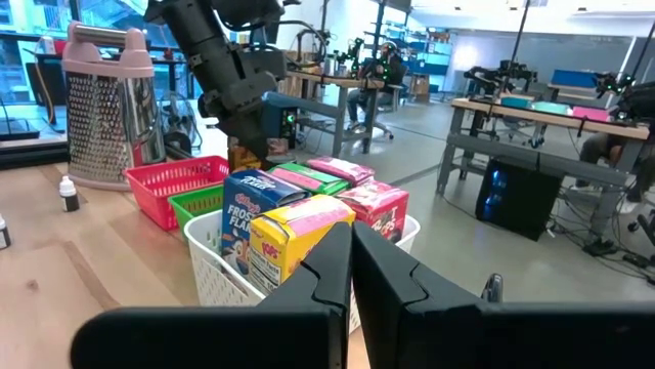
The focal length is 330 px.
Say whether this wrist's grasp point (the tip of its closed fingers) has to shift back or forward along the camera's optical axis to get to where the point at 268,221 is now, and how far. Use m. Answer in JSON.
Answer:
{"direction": "forward", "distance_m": 0.116}

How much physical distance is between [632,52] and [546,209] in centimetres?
274.8

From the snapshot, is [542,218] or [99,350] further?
[542,218]

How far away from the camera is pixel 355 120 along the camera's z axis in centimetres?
331.7

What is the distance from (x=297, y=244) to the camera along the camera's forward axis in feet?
0.711

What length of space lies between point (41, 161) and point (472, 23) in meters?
4.101

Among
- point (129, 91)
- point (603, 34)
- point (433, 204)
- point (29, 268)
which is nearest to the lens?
point (29, 268)

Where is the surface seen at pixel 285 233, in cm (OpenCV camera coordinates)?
(-2.7, 3.1, 21.5)

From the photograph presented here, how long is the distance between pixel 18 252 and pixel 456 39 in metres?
4.294

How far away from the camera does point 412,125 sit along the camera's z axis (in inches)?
164.15

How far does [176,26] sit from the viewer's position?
36.6 centimetres

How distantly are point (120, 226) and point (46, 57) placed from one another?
3.856 meters

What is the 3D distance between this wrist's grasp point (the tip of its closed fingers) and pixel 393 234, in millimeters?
208

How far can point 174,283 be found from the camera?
34.5cm

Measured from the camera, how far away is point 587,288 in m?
1.553

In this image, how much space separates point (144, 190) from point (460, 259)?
5.225ft

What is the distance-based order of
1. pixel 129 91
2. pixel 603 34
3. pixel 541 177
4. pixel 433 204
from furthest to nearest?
1. pixel 603 34
2. pixel 433 204
3. pixel 541 177
4. pixel 129 91

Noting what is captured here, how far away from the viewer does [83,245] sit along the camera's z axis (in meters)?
0.388

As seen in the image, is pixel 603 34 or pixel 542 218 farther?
pixel 603 34

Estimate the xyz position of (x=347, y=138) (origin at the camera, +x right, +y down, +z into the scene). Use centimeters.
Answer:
(19.9, -42.6, 309.6)

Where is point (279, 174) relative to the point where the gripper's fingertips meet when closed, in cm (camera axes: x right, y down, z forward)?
(-5.4, -2.8, 20.3)

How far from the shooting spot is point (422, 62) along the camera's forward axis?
12.836 ft

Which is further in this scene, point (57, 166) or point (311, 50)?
point (311, 50)

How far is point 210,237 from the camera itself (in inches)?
12.17

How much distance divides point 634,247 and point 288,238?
2549 mm

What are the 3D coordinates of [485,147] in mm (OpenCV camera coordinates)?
(990, -233, 2051)

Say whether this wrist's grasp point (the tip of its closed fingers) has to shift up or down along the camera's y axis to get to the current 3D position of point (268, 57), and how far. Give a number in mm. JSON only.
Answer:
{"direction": "up", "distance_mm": 179}
